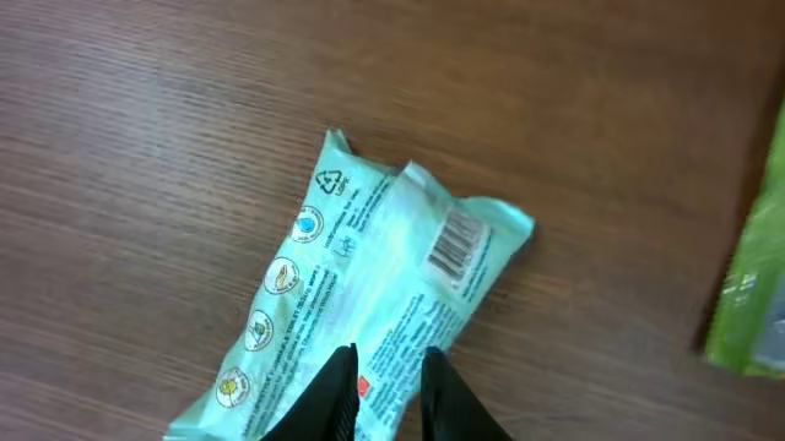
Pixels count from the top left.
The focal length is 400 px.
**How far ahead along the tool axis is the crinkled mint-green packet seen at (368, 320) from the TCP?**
3.5 centimetres from the fingertips.

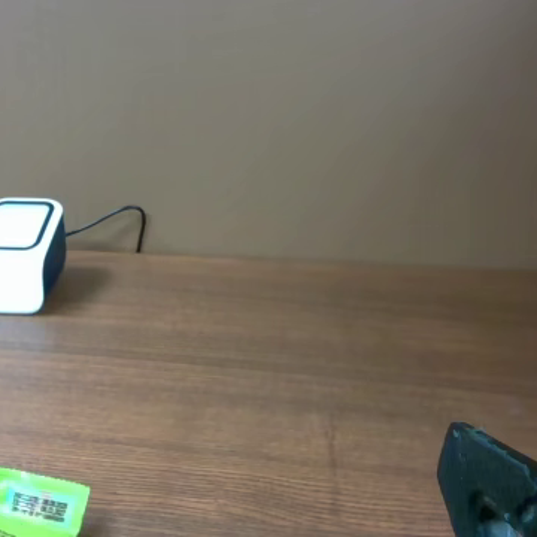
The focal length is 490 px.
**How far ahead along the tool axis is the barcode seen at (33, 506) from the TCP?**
11.5 centimetres from the fingertips.

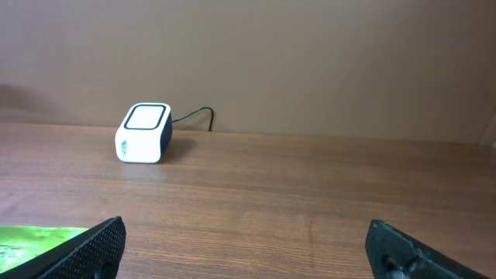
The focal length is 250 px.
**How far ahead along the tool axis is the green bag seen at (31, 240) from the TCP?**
16.1 centimetres from the fingertips.

